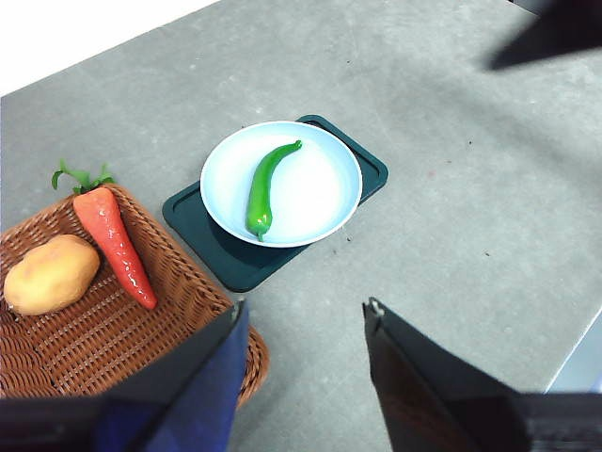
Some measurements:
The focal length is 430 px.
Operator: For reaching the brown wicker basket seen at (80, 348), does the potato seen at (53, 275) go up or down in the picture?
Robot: down
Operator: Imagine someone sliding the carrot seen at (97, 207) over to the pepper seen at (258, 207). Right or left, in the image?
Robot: right
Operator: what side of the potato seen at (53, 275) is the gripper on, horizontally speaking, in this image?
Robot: right
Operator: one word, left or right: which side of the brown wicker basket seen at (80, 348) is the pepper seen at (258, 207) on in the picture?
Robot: right
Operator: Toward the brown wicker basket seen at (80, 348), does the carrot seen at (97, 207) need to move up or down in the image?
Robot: down
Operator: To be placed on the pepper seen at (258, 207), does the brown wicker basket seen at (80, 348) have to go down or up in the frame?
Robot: up
